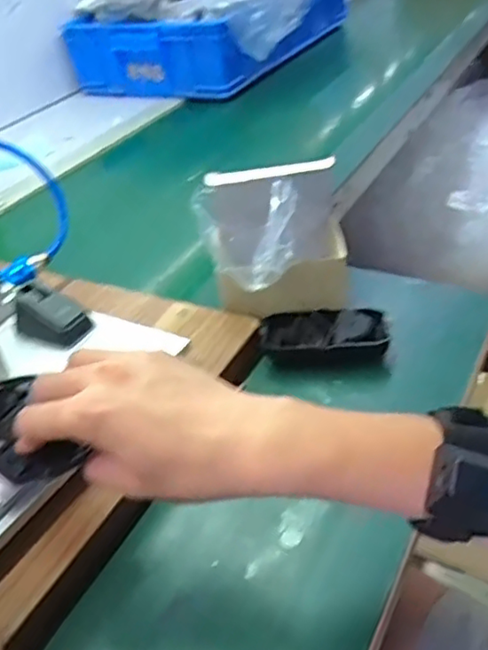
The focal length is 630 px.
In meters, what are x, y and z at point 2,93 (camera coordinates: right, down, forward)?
(-0.487, -0.467, 1.259)

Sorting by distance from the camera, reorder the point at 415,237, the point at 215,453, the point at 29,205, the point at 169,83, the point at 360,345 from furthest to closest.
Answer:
the point at 415,237 → the point at 169,83 → the point at 29,205 → the point at 360,345 → the point at 215,453

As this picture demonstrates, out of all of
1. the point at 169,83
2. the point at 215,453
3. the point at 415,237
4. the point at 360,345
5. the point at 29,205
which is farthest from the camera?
the point at 415,237

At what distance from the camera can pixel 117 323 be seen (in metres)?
0.56

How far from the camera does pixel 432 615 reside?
0.53 m

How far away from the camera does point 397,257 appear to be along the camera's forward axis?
142.7 cm

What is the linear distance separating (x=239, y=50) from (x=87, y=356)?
95.1 centimetres

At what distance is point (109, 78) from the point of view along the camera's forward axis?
1.28 m

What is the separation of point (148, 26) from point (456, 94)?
30.15 inches

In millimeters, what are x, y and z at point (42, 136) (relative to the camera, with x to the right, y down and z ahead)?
(-357, -335, 1107)

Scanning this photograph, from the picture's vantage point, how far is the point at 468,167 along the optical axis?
1.31 metres

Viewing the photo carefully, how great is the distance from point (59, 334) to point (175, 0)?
887 millimetres

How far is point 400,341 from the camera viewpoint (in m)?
0.57

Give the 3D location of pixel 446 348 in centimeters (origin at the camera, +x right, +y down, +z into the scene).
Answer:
(18.3, 2.2, 56.6)

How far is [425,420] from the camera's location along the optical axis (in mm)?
344

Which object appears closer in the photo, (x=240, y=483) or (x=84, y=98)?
(x=240, y=483)

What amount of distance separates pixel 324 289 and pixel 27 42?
969 millimetres

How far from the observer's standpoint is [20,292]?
0.55m

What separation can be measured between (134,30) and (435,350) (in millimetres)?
934

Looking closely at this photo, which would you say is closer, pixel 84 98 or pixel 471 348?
pixel 471 348

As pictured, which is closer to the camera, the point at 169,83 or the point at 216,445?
the point at 216,445

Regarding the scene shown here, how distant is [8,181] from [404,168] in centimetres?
80.3

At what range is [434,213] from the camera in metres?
1.28
